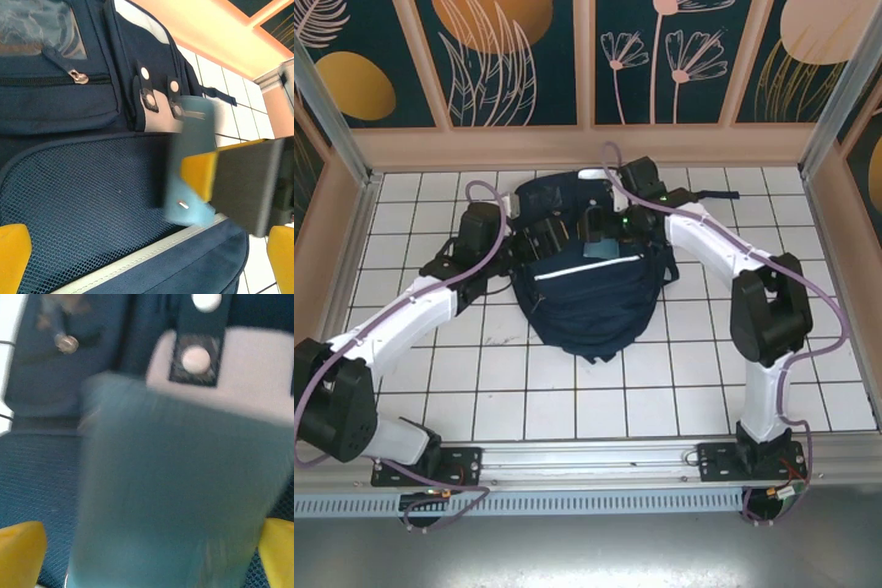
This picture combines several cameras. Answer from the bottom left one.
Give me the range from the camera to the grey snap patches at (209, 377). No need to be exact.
5 in
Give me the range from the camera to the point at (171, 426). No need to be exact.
4 in
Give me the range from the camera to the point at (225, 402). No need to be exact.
5 in
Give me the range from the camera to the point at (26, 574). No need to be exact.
3 in
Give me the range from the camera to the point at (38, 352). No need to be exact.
7 in
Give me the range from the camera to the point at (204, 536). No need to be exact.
4 in
